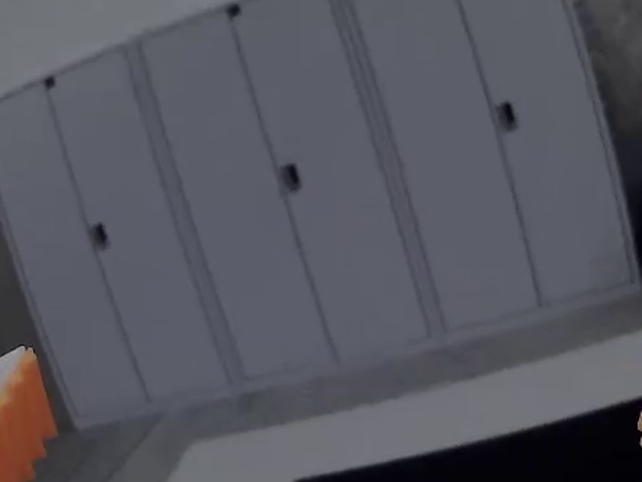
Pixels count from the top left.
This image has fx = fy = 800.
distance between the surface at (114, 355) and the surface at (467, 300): 1745 millimeters
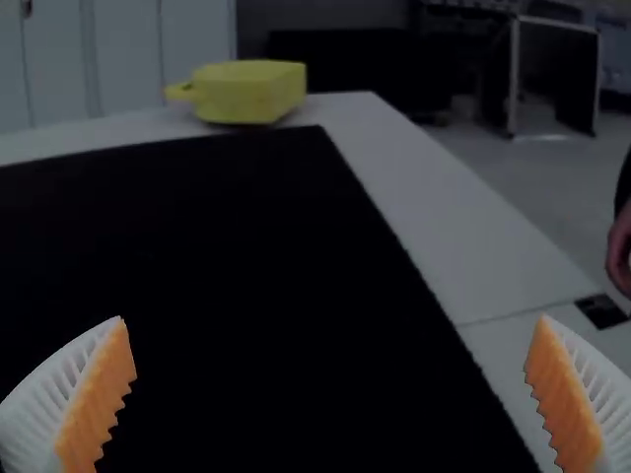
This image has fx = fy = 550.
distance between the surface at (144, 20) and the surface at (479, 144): 2241 millimeters
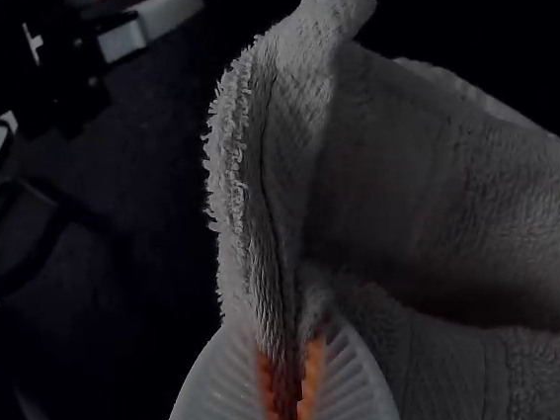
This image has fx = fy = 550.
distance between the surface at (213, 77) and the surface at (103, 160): 114 millimeters
